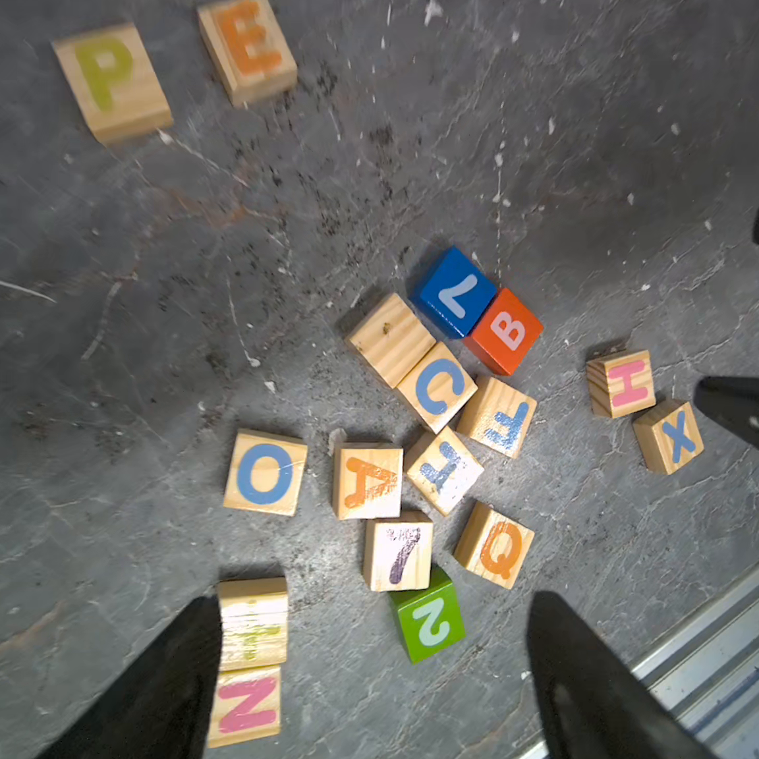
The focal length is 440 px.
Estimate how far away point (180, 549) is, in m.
0.191
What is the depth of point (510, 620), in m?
0.238
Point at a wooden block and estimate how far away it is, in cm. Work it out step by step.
Location: (105, 62)
Endpoints: (76, 98), (151, 67)
Apparent size = sqrt((151 - 76)^2 + (98 - 67)^2) = 81 px
Actual size ≈ 2.9 cm
Depth = focal length * actual size / apparent size = 440 * 2.9 / 81 = 15.8 cm
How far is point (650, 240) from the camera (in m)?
0.255
